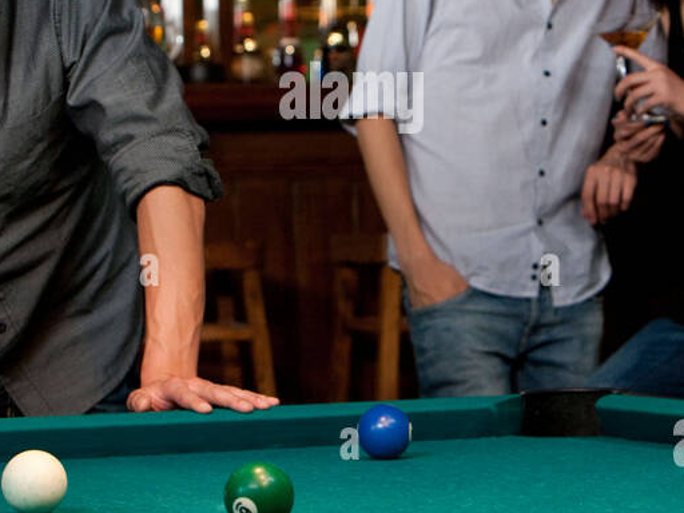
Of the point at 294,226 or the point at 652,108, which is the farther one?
the point at 294,226

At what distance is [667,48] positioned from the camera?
3718 mm

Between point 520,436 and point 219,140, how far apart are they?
3676 mm

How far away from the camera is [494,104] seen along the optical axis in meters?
3.85

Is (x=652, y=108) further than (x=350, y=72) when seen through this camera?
No

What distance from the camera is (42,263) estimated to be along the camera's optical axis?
10.1 ft

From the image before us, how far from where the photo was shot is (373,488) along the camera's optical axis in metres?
2.05

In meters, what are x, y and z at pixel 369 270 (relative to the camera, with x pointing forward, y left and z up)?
(6.11, -0.09, -0.04)

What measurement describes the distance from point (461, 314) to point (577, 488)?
1.73m

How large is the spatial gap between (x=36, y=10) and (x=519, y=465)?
121 centimetres

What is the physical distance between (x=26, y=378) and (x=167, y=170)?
534mm

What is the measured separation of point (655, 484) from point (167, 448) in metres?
0.63

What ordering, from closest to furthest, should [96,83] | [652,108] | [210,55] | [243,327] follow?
[96,83] < [652,108] < [243,327] < [210,55]

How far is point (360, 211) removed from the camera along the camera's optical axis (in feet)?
20.4

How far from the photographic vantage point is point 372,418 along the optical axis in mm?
2301

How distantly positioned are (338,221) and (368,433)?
3905mm

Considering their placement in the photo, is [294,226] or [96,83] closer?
[96,83]

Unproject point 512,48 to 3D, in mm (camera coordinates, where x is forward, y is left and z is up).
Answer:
(3854, -340, 415)

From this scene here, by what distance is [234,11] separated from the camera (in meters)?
7.25

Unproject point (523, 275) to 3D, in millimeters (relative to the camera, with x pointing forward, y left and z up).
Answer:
(3778, -352, -37)

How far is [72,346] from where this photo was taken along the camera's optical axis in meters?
3.14

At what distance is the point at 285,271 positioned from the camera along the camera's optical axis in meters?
6.15

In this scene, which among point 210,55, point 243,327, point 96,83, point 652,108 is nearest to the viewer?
point 96,83
